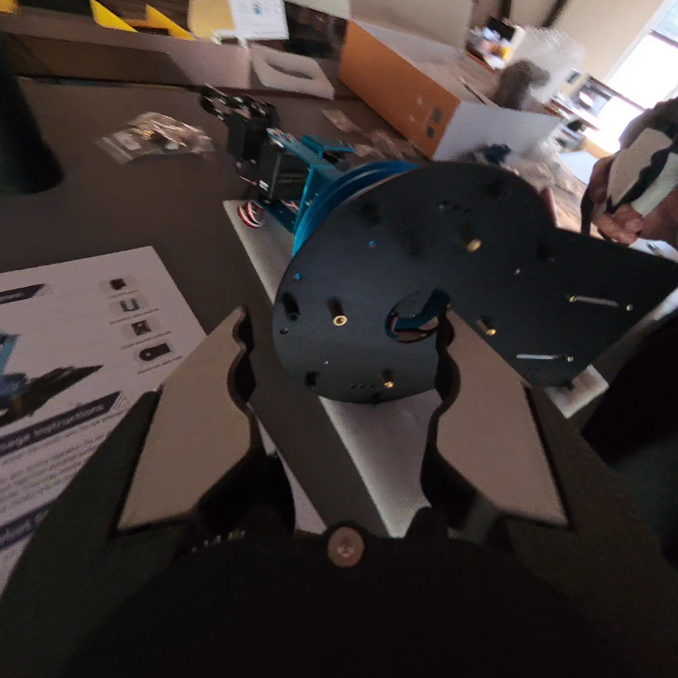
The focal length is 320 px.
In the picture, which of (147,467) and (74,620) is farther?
(147,467)

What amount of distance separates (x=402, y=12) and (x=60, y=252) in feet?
3.21

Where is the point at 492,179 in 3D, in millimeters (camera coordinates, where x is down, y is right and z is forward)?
(-66, 64, 132)

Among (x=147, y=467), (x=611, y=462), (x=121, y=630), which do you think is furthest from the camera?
(x=611, y=462)

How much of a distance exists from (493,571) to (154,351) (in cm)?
22.0

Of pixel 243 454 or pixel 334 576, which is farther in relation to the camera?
pixel 243 454

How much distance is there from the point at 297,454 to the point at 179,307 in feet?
0.44

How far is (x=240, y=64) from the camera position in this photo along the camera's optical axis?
51.8 cm

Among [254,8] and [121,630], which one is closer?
[121,630]

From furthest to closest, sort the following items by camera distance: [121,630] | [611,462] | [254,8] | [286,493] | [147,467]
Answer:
[254,8]
[611,462]
[286,493]
[147,467]
[121,630]

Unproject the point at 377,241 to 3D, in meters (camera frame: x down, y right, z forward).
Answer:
(-0.042, 0.017, 0.140)

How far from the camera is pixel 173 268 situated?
0.843 ft

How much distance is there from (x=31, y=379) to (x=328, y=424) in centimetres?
16.9

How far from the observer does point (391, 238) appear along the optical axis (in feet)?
0.46

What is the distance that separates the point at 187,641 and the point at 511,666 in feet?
0.14

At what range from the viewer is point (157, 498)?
63 mm

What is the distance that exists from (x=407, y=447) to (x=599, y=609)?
0.578 ft

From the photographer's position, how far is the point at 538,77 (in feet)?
1.98

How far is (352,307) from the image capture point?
0.531 feet

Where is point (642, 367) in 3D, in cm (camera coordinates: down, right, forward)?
(3.2, 34.6, 35.6)

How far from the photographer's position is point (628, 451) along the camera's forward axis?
0.32 metres

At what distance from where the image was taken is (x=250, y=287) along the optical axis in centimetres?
26.7

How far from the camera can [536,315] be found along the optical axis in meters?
0.20
